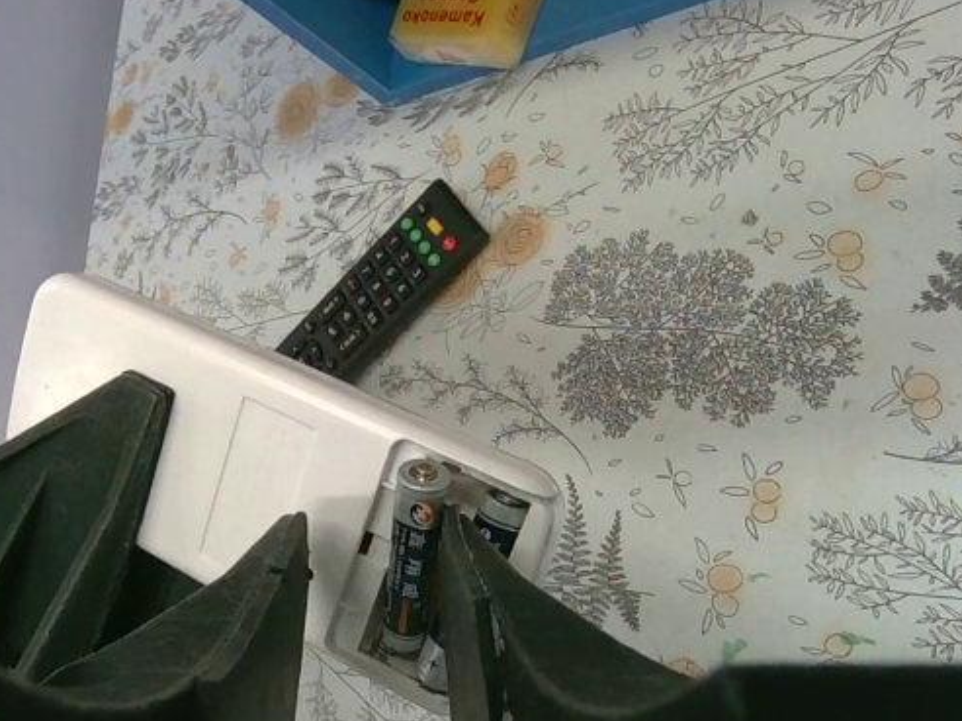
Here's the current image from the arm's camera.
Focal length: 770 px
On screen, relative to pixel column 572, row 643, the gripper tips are higher.
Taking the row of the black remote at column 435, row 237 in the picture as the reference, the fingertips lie below it.
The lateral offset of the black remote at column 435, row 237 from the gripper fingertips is 2.7 cm to the right.
